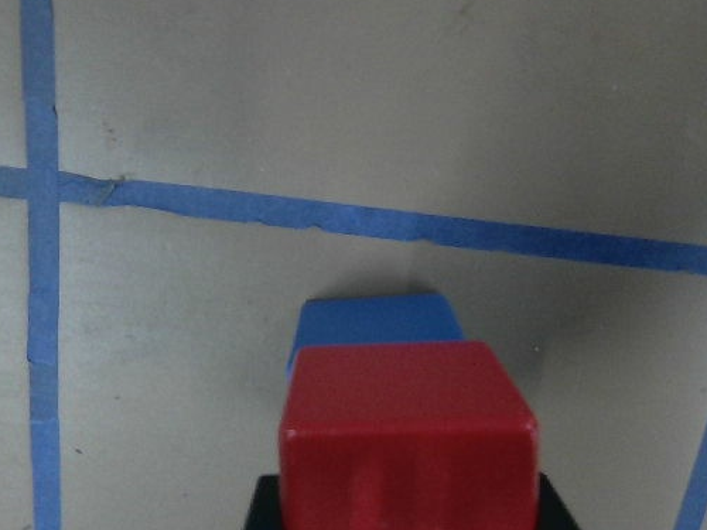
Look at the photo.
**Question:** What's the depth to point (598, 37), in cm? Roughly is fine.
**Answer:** 20 centimetres

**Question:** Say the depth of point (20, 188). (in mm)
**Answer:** 208 millimetres

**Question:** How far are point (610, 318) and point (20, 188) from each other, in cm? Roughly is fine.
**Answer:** 20 centimetres

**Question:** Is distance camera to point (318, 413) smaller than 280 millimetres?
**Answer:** yes

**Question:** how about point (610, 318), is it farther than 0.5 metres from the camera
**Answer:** no

